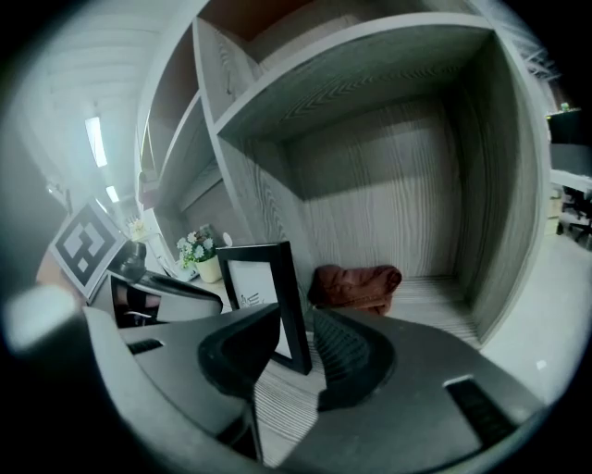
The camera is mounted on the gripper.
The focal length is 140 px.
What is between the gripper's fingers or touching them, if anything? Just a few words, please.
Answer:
A black picture frame
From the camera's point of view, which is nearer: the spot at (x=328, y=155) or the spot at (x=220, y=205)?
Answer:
Closer: the spot at (x=328, y=155)
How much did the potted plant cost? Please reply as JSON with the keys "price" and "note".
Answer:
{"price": null, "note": "The photo doesn't show what the plant cost, so I can't tell."}
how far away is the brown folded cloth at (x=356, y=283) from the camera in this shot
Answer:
Somewhere near 20.3cm.
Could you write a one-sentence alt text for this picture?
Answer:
A fisheye view from a gripper reaching into a grey wood-grain shelf with a framed picture and a crumpled cloth.
